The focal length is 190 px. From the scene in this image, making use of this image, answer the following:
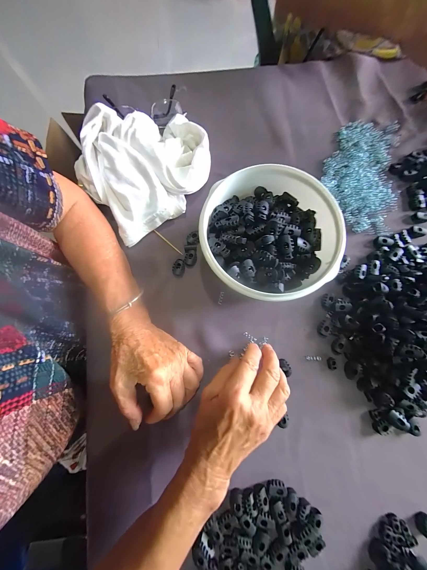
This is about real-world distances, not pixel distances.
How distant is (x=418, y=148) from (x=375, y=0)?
203 mm

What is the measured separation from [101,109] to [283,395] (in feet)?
1.325

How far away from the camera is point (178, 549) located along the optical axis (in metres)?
0.161

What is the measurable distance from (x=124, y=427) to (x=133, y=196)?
0.310 m

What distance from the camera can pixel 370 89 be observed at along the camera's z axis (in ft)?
1.089

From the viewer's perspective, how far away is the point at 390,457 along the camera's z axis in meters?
0.239

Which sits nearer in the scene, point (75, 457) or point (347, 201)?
point (347, 201)

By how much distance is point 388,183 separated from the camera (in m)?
0.302

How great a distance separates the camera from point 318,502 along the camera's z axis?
23.0 centimetres

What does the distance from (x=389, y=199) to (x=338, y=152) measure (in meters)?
0.109

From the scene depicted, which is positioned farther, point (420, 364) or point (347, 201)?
point (347, 201)

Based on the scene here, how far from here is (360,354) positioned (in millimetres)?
249

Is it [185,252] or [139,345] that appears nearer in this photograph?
[139,345]

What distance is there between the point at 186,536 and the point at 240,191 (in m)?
0.359

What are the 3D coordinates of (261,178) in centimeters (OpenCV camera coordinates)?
(6.2, -13.8, 24.8)

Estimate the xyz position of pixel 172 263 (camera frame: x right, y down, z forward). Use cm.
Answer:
(-6.1, -3.1, 28.3)

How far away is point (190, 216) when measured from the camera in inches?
11.79

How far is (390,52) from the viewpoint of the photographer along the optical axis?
0.337m

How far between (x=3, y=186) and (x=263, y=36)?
77.9 centimetres

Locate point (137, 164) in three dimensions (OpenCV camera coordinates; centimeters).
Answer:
(-10.1, -15.9, 25.2)

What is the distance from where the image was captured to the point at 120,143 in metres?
0.242
